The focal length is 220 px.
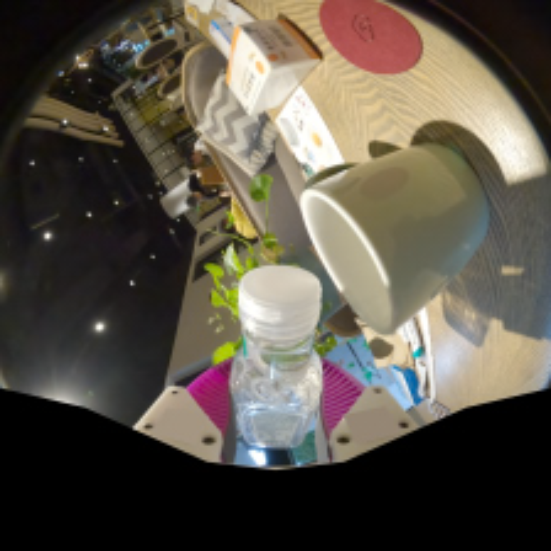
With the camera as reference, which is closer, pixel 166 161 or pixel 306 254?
pixel 306 254

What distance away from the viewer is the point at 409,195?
0.223 ft

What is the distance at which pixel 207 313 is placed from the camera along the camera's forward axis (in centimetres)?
251.3

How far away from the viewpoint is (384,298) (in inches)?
2.85

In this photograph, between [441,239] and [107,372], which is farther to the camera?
[107,372]

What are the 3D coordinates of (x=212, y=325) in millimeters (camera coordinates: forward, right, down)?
(2247, -692, 560)

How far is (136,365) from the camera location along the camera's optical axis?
72.19 inches

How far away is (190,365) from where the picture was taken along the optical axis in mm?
1887

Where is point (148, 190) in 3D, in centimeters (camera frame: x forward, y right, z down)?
(478.1, -346.2, -229.4)

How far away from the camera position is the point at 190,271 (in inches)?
168.29

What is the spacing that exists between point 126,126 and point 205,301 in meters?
5.630

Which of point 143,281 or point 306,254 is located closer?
point 306,254

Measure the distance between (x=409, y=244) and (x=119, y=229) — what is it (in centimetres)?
423.4

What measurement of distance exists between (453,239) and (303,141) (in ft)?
0.877

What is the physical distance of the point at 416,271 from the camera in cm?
6.5

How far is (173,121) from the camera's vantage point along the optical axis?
4182 millimetres

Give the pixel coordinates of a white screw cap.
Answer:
(279, 296)

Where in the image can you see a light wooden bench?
(456, 104)

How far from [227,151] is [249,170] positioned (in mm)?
172
